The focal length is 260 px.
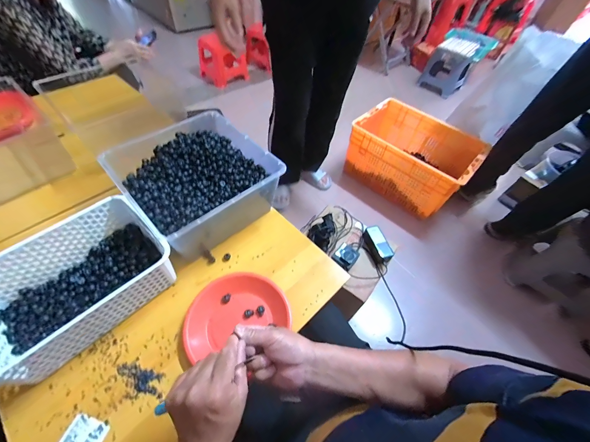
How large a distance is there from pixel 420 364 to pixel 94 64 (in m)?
1.455

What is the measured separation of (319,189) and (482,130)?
3.018 ft

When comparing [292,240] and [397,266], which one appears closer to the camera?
[292,240]

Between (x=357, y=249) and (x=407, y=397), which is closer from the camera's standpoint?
(x=407, y=397)

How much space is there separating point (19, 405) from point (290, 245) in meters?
0.530

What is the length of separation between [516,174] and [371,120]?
2.680 feet

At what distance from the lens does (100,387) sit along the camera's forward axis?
0.434 m

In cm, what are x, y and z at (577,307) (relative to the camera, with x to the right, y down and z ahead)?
(120.9, 37.1, 110.7)

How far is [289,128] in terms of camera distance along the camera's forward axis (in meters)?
1.195

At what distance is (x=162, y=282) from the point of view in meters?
0.506

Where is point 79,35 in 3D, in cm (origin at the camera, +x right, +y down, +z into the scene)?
(-97.0, -83.6, 116.3)

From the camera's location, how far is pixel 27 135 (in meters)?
0.726

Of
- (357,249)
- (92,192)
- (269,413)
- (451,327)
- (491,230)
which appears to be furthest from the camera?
(491,230)

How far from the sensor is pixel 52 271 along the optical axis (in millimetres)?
514

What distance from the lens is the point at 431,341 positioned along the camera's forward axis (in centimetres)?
111.6

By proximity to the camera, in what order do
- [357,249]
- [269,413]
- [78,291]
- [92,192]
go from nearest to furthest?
[78,291] → [269,413] → [92,192] → [357,249]

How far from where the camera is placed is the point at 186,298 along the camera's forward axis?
53.2cm

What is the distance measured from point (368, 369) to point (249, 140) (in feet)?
1.739

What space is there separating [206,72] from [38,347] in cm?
213.8

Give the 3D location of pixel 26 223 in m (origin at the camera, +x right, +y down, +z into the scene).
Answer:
(-0.662, 0.007, 0.636)

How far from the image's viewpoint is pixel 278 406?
57.7cm

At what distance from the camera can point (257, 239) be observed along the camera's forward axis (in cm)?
62.4

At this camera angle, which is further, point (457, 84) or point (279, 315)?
point (457, 84)
